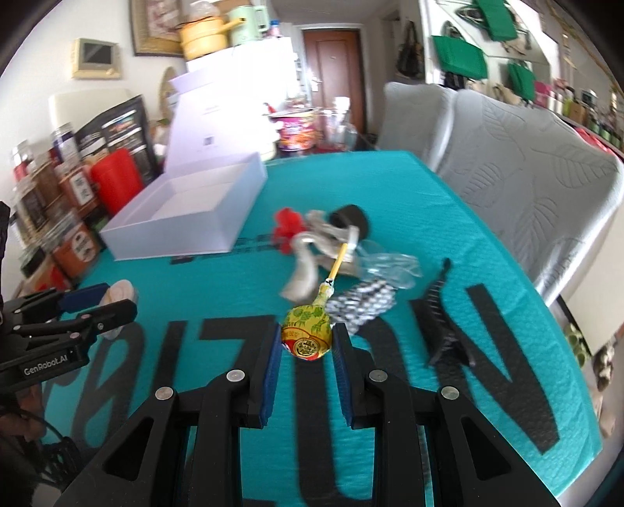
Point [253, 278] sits 9 in from the camera.
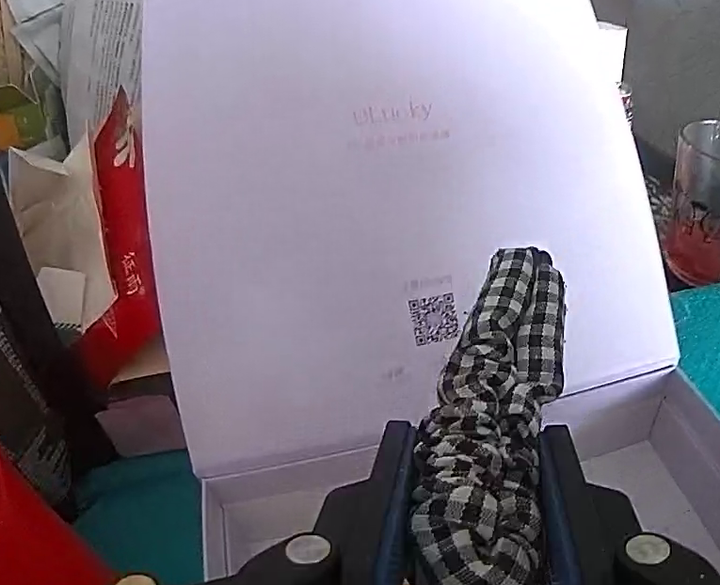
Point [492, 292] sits 5 in from the camera.
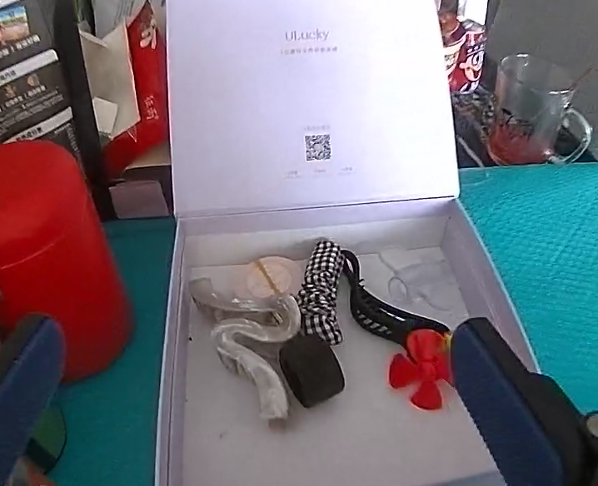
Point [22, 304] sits 11 in from the camera.
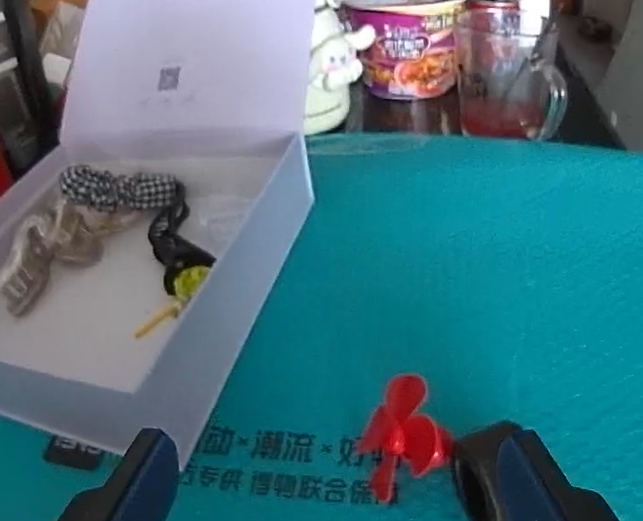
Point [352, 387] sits 10 in from the camera.
